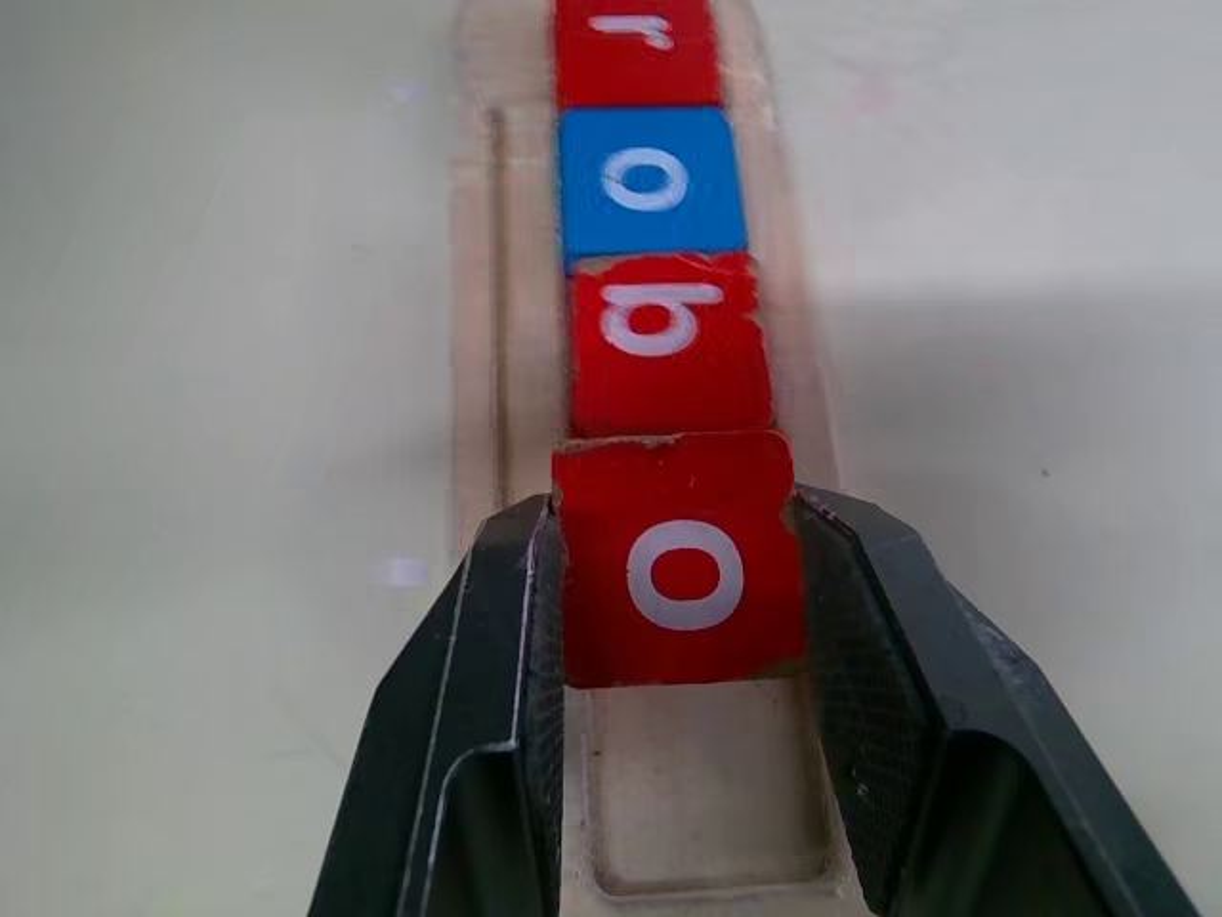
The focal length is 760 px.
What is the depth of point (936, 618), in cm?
6.7
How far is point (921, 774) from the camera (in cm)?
6.1
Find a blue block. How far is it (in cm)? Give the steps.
Pixel: (646, 172)
Endpoints: (559, 189), (736, 172)
Apparent size = √((736 − 559)² + (189 − 172)²) = 178 px
Real size ≈ 3.0 cm
Distance from the camera = focal length × real size ÷ apparent size = 760 × 3.0 ÷ 178 = 12.8 cm
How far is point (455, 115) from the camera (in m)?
0.14
